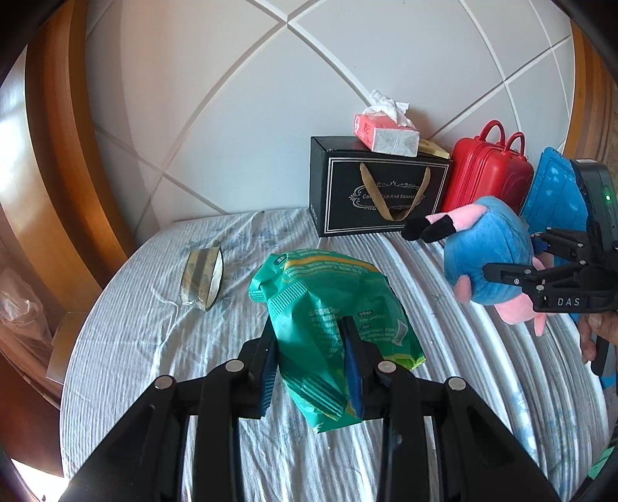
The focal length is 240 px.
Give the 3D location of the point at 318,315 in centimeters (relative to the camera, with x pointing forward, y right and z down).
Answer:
(10.2, 0.4, 2.3)

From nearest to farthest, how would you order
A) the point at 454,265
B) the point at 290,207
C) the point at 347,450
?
the point at 454,265 → the point at 347,450 → the point at 290,207

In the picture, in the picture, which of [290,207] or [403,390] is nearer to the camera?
[403,390]

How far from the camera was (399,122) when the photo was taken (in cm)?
33.3

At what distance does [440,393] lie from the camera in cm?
6.4

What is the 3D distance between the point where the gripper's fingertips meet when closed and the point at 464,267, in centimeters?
14.8

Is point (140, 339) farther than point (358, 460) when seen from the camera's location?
Yes

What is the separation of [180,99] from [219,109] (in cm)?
9.1

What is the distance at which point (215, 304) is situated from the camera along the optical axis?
358 mm

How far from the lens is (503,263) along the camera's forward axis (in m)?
0.153

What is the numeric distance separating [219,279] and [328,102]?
1.330ft

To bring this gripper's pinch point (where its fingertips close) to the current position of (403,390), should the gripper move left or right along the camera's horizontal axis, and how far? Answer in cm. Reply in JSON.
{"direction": "right", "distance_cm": 3.1}

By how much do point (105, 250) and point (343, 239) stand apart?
1.889ft

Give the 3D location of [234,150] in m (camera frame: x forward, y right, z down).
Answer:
(0.454, -0.160, -0.239)

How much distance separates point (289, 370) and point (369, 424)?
0.217 m

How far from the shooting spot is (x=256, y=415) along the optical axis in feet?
0.219

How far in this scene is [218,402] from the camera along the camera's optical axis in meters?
0.057

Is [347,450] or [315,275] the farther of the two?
[347,450]

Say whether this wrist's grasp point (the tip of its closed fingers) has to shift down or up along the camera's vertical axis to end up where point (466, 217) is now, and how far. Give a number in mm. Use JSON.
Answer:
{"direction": "up", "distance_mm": 72}

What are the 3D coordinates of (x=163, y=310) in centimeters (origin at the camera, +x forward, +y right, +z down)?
(34.1, -24.5, 8.2)

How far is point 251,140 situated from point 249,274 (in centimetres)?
28.2

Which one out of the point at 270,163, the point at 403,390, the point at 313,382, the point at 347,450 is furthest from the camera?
the point at 270,163

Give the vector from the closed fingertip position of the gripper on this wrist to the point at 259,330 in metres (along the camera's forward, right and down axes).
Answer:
(0.198, -0.071, 0.065)

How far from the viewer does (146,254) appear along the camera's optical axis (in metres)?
0.439

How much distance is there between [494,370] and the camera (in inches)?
10.14

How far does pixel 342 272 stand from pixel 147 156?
1.771ft

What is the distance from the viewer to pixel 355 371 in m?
0.078
